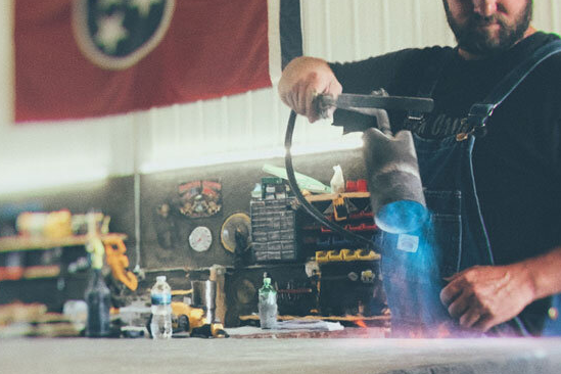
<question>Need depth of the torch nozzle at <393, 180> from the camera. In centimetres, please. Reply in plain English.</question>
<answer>155 centimeters from the camera.</answer>
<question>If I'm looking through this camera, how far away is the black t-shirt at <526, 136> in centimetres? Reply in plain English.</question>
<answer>The black t-shirt at <526, 136> sits about 152 centimeters away.</answer>
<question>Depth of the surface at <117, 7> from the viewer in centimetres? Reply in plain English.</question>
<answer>The camera is 237 centimeters from the surface at <117, 7>.</answer>
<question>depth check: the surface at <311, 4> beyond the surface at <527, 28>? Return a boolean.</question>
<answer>True</answer>
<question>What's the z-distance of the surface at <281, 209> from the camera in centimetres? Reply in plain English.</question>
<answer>It's roughly 168 centimeters from the lens.</answer>
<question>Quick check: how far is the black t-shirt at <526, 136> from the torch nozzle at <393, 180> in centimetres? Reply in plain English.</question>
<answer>About 25 centimeters.</answer>
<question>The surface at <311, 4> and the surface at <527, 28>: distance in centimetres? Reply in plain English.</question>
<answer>I'd say 44 centimeters.</answer>
